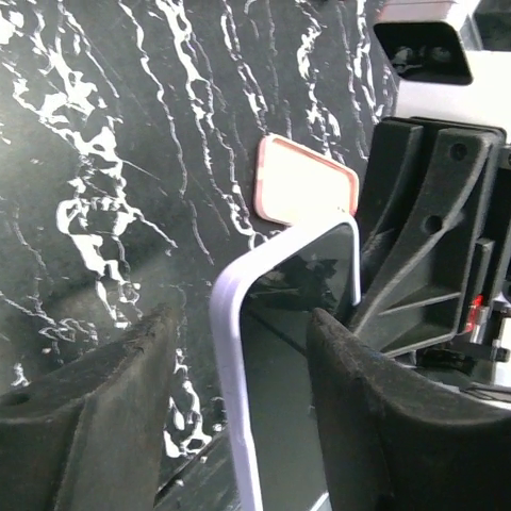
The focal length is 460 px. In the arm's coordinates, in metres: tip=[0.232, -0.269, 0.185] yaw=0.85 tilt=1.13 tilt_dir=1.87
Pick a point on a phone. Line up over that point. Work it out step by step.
Phone: at (294, 277)
Where the gripper would land: (239, 314)
Gap right in the picture ≈ 0.023 m
Gap up in the picture ≈ 0.012 m
Picture right, in the arm's axes = (cos(yaw), sin(yaw)) = (cos(0.85), sin(0.85)) = (0.660, 0.751)
Picture up, in the arm's axes = (-sin(yaw), cos(yaw)) = (-0.751, 0.660)
Move = gap right × picture right + gap up × picture up = 0.023 × (0.660, 0.751) + 0.012 × (-0.751, 0.660) = (0.006, 0.025) m
Target = tip + move = (0.232, -0.269) + (0.006, 0.025) = (0.238, -0.244) m
Distance to move = √(0.006² + 0.025²) = 0.026 m
Lined up before moving (within 0.02 m)? 0.026 ≥ 0.02, so no
